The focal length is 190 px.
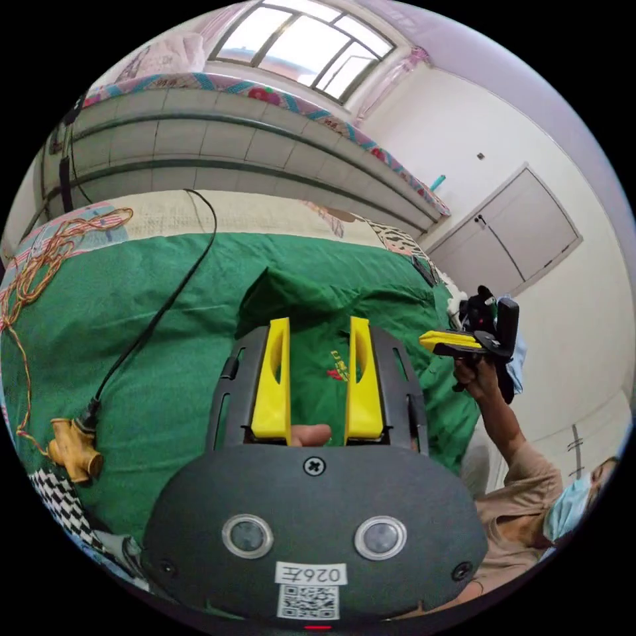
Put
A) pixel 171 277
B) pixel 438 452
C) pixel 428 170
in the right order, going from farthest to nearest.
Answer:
1. pixel 428 170
2. pixel 438 452
3. pixel 171 277

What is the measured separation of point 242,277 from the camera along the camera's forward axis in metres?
0.299

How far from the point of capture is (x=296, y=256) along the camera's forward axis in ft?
1.289

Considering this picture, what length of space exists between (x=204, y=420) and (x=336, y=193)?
1.414 meters

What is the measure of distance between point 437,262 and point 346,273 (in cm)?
235.0

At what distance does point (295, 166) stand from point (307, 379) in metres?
1.108

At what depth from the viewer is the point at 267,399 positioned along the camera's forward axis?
2.84 inches

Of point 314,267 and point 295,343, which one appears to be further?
point 314,267

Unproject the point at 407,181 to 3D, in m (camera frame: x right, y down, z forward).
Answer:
(0.727, -1.200, 1.201)

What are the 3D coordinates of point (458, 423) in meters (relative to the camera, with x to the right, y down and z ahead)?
(0.412, 0.297, 0.425)

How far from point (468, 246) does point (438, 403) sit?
7.700 feet

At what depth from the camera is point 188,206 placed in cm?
31.8

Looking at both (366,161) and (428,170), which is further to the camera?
(428,170)

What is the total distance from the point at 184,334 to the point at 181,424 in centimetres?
12.3

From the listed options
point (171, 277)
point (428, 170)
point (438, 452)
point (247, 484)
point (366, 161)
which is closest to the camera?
point (247, 484)

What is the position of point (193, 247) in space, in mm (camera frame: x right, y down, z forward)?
(-225, -135, 267)

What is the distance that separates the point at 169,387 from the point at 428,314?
72.8 cm

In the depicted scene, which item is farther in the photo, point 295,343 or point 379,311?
point 379,311

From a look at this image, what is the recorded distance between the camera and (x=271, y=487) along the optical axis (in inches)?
1.56

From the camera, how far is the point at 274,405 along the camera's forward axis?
2.76 inches

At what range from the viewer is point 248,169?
714 mm

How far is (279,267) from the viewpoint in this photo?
352mm

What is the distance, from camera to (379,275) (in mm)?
544
